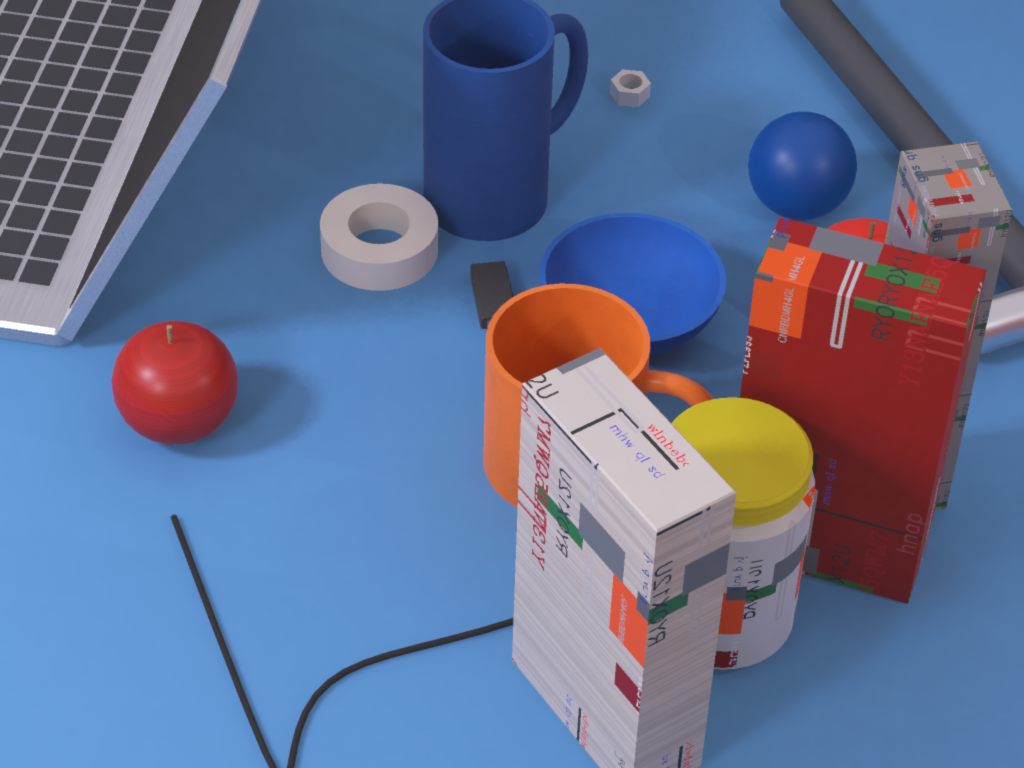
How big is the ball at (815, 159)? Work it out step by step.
Physical size ≈ 5.5 cm
Opposite edges: (754, 189), (850, 142)
Size in the image = √((850 - 754)² + (189 - 142)²) = 107 px
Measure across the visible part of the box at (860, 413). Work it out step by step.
Physical size ≈ 9.2 cm
Opposite edges: (741, 388), (950, 433)
Size in the image = √((950 - 741)² + (433 - 388)²) = 214 px
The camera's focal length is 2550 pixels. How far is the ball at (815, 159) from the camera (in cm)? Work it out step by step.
Depth = focal length · physical size / size in the image = 2550 · 5.5 / 107 = 131.1 cm
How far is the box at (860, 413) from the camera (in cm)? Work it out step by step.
Depth = focal length · physical size / size in the image = 2550 · 9.2 / 214 = 109.6 cm
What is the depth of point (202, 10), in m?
1.386
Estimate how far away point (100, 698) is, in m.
1.122
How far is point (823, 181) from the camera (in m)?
1.310
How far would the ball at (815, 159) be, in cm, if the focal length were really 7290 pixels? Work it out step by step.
Depth = focal length · physical size / size in the image = 7290 · 5.5 / 107 = 374.7 cm
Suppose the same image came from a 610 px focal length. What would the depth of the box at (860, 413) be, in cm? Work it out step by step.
Depth = focal length · physical size / size in the image = 610 · 9.2 / 214 = 26.2 cm
